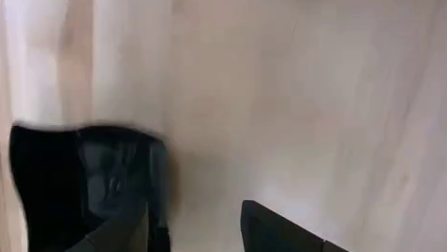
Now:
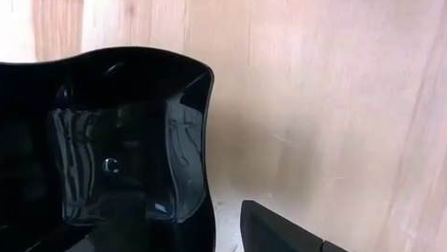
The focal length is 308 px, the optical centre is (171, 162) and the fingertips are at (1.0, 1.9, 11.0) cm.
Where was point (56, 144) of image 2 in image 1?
[80, 171]
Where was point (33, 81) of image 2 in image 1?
[59, 141]
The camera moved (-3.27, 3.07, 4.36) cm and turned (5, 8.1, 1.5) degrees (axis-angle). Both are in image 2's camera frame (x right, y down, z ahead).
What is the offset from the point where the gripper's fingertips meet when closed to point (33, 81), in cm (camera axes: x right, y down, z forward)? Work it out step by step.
In image 1: (59, 141)
Lens distortion: small
Corrected for the turn = (59, 141) rotated by (-5, -8.1, -1.5) degrees = (7, 171)
Shift in y = 171 - 81 = 90 px
Pixels from centre = 171 - 162 = 9 px
Depth = (focal length · move down - pixels from centre · move ahead) / shift = (308 · 3.07 - 9 · 4.36) / 90 = (945.56 - 39.24) / 90 = 906.32 / 90 = 10.1 cm
Right of the camera = (x - centre x) · depth / focal length = (33 - 171) · 10.1 / 308 = -4.5 cm
Down from the camera = (y - centre y) · depth / focal length = (81 - 162) · 10.1 / 308 = -2.7 cm
From the fingertips = (right, down, depth) - fingertips = (-4.5, -2.7, 10.1) - (1.0, 1.9, 11.0) = (-5.5, -4.6, -0.9) cm
Would closing now pinch that exact spot? no
